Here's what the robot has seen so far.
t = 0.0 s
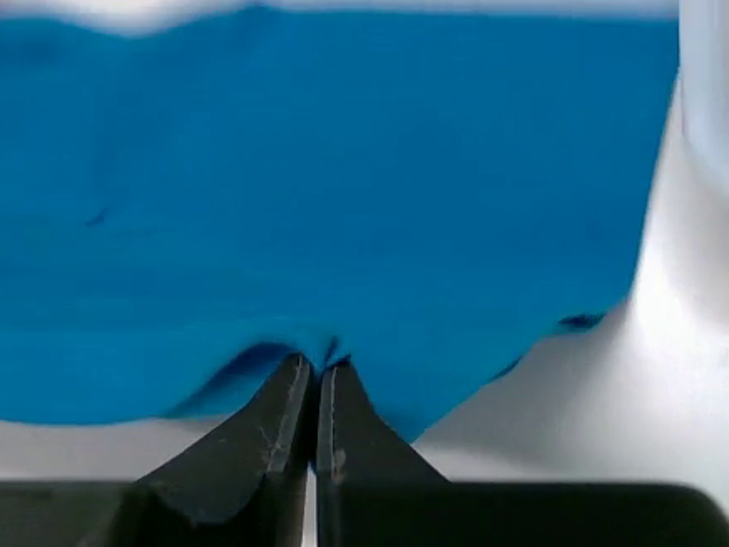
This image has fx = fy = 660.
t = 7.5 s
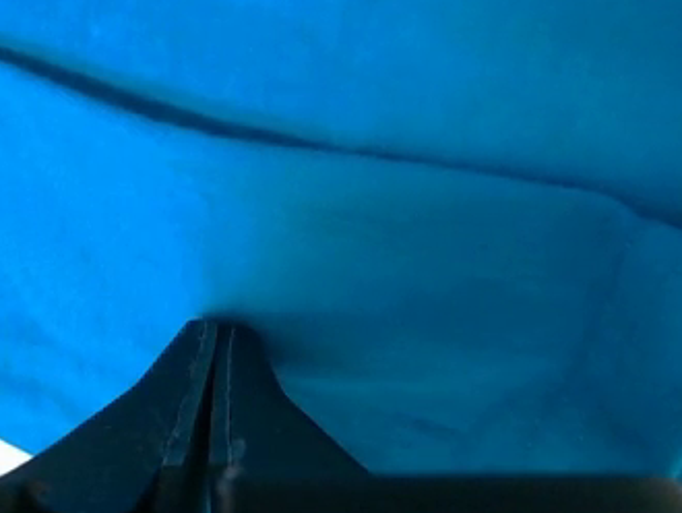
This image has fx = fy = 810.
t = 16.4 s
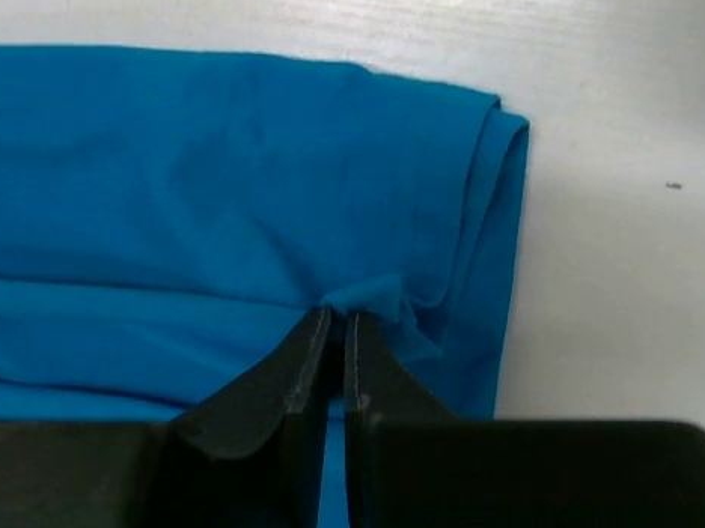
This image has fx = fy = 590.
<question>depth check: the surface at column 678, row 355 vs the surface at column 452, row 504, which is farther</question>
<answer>surface at column 678, row 355</answer>
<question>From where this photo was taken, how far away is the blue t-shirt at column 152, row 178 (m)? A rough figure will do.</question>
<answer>0.18</answer>
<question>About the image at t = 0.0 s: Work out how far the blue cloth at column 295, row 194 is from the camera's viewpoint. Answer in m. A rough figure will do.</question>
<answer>0.41</answer>
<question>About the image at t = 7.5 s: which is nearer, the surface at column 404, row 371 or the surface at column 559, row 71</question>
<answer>surface at column 559, row 71</answer>
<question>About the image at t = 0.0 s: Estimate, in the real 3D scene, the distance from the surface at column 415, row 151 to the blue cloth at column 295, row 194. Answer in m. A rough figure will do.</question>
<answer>0.08</answer>
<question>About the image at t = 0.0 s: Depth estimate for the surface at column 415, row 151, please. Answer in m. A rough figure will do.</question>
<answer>0.39</answer>
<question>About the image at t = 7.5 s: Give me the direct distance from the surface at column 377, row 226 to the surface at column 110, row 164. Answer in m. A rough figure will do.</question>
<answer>0.05</answer>
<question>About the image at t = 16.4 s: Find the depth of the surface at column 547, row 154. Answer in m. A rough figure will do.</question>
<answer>0.16</answer>
